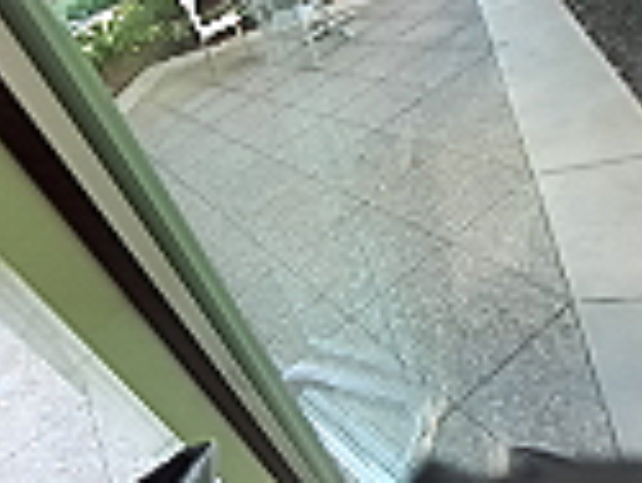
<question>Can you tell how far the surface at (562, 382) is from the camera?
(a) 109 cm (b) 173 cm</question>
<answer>(a) 109 cm</answer>
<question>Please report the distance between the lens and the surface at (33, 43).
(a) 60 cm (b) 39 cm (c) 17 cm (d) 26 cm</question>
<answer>(d) 26 cm</answer>
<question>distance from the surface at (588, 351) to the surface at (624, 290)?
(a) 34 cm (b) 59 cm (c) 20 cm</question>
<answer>(c) 20 cm</answer>
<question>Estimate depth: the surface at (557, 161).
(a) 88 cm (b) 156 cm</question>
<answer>(b) 156 cm</answer>
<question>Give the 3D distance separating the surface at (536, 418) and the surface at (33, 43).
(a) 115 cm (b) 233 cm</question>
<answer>(a) 115 cm</answer>
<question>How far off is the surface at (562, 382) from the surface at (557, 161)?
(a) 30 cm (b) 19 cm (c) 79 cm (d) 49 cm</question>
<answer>(c) 79 cm</answer>
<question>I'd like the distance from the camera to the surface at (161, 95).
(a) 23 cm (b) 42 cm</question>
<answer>(b) 42 cm</answer>
